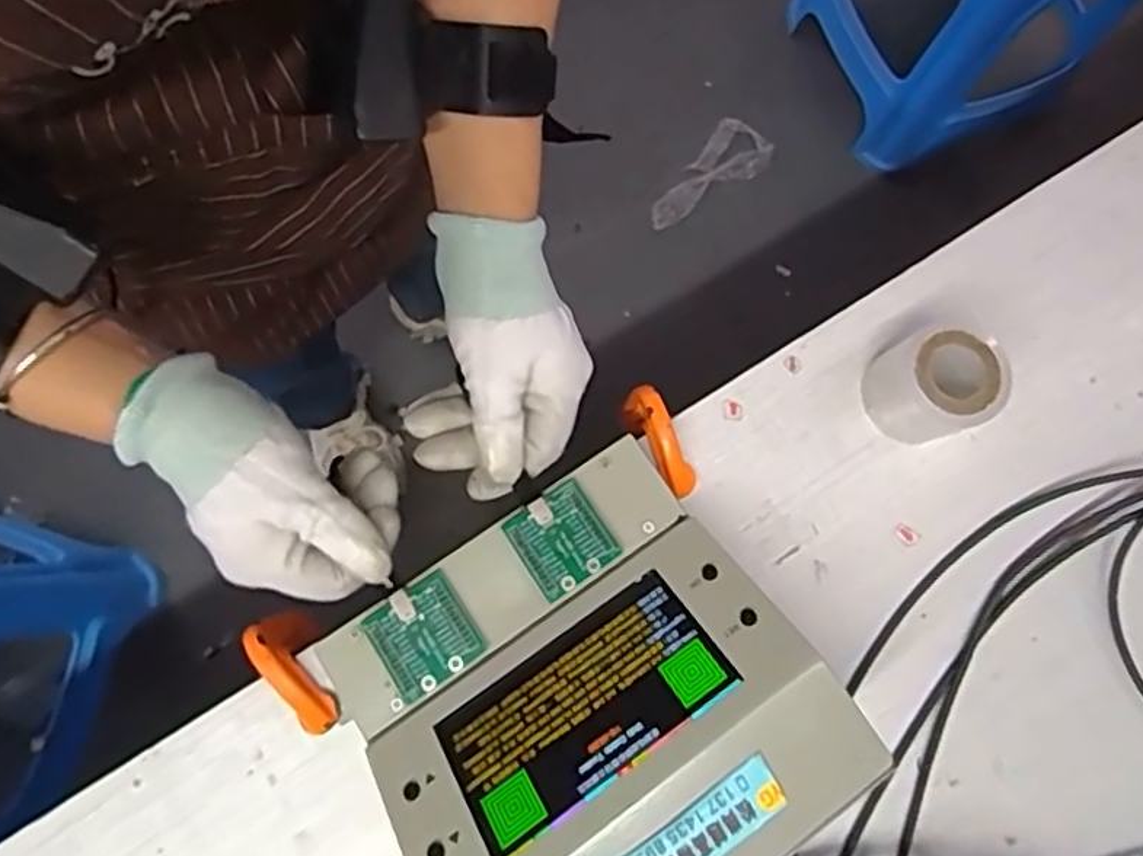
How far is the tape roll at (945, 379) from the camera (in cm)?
40.2
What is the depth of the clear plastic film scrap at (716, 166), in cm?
128.5
